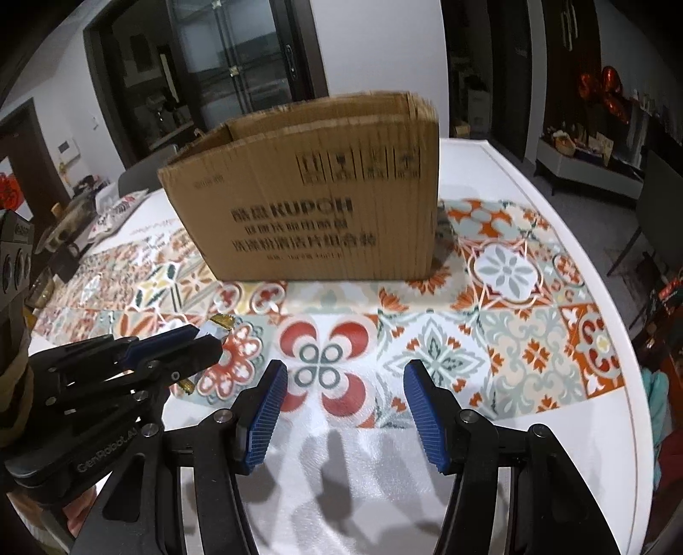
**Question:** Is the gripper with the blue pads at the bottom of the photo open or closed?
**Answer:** The gripper is open.

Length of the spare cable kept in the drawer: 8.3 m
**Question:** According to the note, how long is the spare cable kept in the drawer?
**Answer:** The spare cable is 8.3 m long.

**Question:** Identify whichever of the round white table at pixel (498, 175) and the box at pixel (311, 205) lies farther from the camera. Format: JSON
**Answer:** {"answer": "round white table"}

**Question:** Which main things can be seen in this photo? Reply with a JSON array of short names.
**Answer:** ["cardboard box", "table", "patterned table covering", "black grippers", "red balloons"]

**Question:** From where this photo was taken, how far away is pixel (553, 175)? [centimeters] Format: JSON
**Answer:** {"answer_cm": 152.7}

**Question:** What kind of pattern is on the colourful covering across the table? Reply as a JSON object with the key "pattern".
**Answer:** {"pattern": "floral tile patchwork"}

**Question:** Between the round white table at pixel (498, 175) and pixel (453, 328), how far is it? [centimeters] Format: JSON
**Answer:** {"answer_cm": 34.0}

